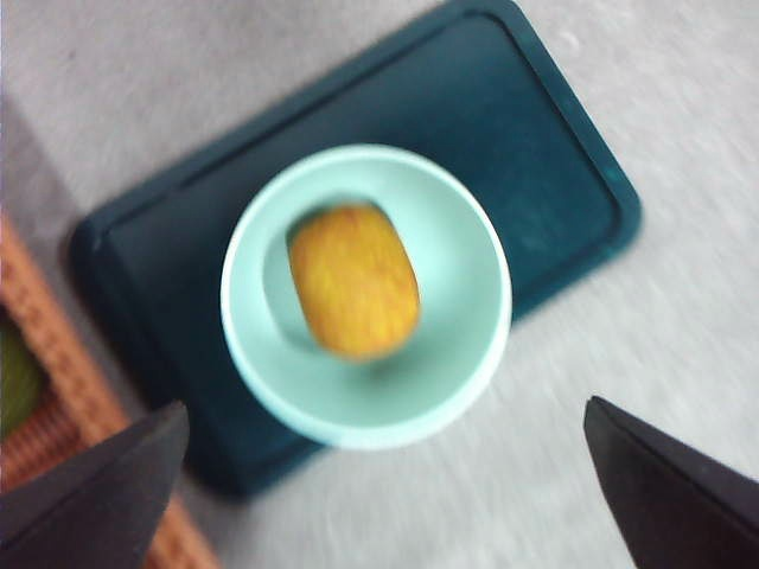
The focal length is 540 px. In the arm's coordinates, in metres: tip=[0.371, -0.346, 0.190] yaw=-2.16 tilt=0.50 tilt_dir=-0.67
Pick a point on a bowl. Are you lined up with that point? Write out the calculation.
Bowl: at (394, 400)
Where the gripper would land: (379, 386)
Gap right in the picture: about 0.006 m
Gap up in the picture: about -0.006 m
Picture right, in the arm's axes = (cos(yaw), sin(yaw)) = (cos(-2.16), sin(-2.16)) = (-0.556, -0.831)
Picture up, in the arm's axes = (-sin(yaw), cos(yaw)) = (0.831, -0.556)
Move = gap right * picture right + gap up * picture up = 0.006 * (-0.556, -0.831) + (-0.006) * (0.831, -0.556) = (-0.008, -0.002) m
Target = tip + move = (0.371, -0.346) + (-0.008, -0.002) = (0.363, -0.348) m
Distance to move = sqrt((-0.008)^2 + (-0.002)^2) = 0.008 m
Lined up (within 0.02 m)? 0.008 < 0.02, so yes
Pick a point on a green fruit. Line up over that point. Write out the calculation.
Green fruit: at (21, 379)
Where the gripper would land: (379, 386)
Gap right in the picture: about -0.149 m
Gap up in the picture: about 0.006 m
Picture right, in the arm's axes = (cos(yaw), sin(yaw)) = (cos(-2.16), sin(-2.16)) = (-0.556, -0.831)
Picture up, in the arm's axes = (-sin(yaw), cos(yaw)) = (0.831, -0.556)
Move = gap right * picture right + gap up * picture up = -0.149 * (-0.556, -0.831) + 0.006 * (0.831, -0.556) = (0.088, 0.120) m
Target = tip + move = (0.371, -0.346) + (0.088, 0.120) = (0.459, -0.226) m
Distance to move = sqrt(0.088^2 + 0.120^2) = 0.149 m
Lined up already (within 0.02 m)? 0.149 >= 0.02, so no
